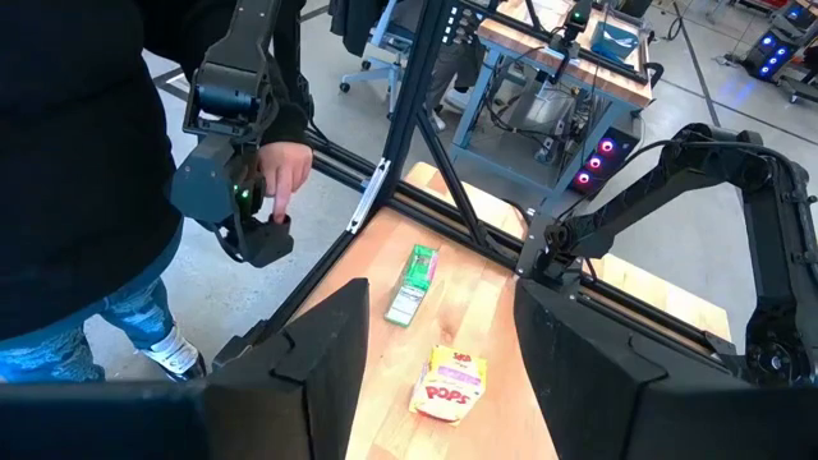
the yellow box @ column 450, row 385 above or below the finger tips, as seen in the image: below
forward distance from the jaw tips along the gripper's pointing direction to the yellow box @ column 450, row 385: 31.5 cm
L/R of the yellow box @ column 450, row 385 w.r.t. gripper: right
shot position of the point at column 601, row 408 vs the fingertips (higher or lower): lower
